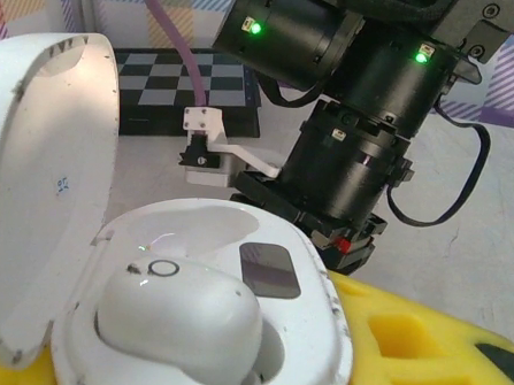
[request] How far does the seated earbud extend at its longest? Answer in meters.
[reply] around 0.021 metres
